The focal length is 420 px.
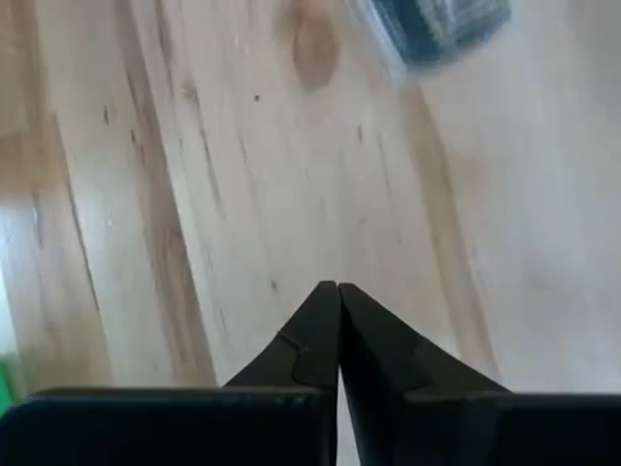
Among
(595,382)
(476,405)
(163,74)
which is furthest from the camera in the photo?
(163,74)

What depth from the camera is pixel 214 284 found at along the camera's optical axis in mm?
153

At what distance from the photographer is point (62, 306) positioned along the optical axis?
0.167 m

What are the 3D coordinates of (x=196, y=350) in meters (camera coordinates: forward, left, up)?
(0.155, 0.043, -0.044)

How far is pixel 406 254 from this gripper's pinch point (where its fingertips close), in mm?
40

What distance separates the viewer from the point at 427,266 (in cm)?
13.7

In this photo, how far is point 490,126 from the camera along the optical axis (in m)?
0.133

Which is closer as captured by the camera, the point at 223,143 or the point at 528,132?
the point at 528,132

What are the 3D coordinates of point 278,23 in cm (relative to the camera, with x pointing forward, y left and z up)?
(14.7, 1.1, 7.3)

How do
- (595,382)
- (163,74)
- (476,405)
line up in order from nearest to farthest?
(476,405) → (595,382) → (163,74)

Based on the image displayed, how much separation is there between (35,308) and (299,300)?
0.114 meters

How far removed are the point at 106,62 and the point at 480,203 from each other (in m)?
0.148

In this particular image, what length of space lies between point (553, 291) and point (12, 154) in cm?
21.1

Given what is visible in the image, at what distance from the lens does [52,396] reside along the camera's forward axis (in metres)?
0.035

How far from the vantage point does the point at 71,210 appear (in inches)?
6.54

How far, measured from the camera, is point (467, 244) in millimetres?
135

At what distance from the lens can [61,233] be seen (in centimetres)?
16.7

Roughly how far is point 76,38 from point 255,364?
0.164 metres

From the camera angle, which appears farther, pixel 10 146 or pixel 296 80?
pixel 10 146

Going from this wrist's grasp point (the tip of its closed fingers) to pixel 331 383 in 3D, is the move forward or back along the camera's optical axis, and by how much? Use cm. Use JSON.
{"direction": "back", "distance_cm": 5.0}

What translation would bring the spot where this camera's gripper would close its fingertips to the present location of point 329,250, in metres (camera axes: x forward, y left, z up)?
(0.035, 0.000, 0.014)

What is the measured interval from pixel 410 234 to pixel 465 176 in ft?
0.082

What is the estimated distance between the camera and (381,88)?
14.0 centimetres

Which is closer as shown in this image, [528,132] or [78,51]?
[528,132]

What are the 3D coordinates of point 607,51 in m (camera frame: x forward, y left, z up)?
(0.126, -0.088, 0.054)

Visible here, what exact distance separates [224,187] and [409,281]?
7.3cm

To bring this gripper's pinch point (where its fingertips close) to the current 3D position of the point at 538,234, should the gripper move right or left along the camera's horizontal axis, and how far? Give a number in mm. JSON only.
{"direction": "right", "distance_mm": 64}
